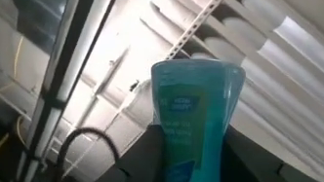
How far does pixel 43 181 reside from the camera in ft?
14.84

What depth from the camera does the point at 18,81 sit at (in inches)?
143.84

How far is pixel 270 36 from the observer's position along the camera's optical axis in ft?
5.00

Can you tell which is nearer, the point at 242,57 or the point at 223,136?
the point at 223,136

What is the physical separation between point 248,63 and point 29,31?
1.55m

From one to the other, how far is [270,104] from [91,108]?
7.295 feet

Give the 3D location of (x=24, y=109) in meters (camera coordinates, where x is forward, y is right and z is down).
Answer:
(4.025, -1.757, 0.235)

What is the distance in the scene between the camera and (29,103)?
3.86m

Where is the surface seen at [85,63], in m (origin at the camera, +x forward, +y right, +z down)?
(1.846, -0.447, -0.160)

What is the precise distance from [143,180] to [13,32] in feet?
11.20

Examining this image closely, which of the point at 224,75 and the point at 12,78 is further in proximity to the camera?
the point at 12,78

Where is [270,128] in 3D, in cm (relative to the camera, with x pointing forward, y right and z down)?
(188.9, 64.9, 22.0)

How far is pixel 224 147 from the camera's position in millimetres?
92

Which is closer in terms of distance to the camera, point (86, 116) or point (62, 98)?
point (62, 98)

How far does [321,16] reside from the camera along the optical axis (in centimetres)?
185.7

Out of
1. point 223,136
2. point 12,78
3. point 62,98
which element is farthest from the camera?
point 12,78

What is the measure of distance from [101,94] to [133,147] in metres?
3.25

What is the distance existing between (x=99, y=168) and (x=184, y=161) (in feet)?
13.98

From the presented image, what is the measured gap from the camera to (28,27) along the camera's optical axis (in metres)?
2.23

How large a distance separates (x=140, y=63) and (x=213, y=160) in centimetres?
270.3

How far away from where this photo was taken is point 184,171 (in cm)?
9.3

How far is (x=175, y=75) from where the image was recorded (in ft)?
0.32

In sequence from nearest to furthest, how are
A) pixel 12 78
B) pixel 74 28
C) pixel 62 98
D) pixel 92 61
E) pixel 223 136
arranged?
pixel 223 136 → pixel 74 28 → pixel 62 98 → pixel 92 61 → pixel 12 78
